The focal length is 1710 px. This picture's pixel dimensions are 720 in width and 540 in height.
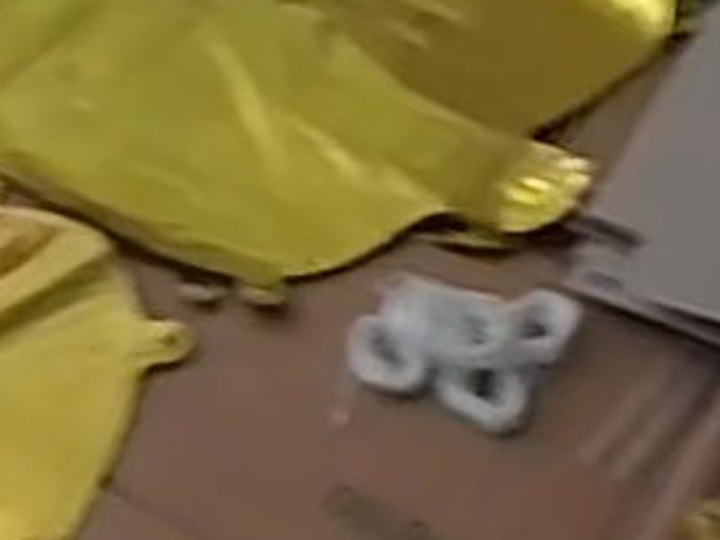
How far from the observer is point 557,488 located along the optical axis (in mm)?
555

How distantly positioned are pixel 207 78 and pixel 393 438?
180 millimetres

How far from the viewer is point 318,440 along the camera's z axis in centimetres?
56.1

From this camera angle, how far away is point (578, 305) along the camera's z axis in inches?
23.19

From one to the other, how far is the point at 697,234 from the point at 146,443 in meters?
0.244

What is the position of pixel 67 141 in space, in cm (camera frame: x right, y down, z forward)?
(-11.0, -4.8, 64.1)

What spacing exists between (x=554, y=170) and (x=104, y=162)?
16.5 centimetres

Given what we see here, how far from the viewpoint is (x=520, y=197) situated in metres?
0.626

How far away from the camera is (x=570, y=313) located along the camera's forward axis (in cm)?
58.8

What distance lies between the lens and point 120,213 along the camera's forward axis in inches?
24.49

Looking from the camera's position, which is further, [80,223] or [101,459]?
[80,223]

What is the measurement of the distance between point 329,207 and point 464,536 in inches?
5.52

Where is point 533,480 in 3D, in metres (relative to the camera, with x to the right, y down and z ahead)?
(0.056, 0.068, 0.556)

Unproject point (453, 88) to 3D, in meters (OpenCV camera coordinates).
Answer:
(0.036, -0.069, 0.663)

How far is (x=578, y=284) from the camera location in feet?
1.940

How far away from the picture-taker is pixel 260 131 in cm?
64.5

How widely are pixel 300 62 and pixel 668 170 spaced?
150 millimetres

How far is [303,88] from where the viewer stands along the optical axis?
26.15 inches

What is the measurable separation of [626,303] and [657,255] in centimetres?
9.6

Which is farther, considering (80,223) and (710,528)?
(80,223)
